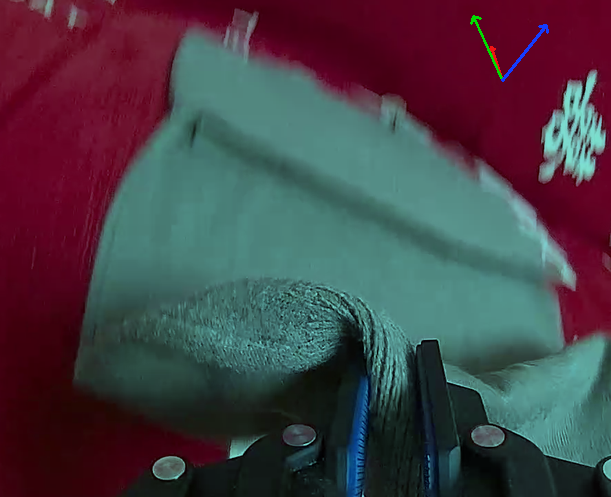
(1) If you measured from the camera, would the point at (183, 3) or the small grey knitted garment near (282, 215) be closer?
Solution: The small grey knitted garment near (282, 215)
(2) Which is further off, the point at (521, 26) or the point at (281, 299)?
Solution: The point at (521, 26)
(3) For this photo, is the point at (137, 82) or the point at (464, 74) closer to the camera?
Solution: The point at (137, 82)
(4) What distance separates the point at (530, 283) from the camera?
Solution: ~0.415 metres
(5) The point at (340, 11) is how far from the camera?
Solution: ~0.502 metres
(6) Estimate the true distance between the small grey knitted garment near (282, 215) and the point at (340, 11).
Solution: ~0.365 metres
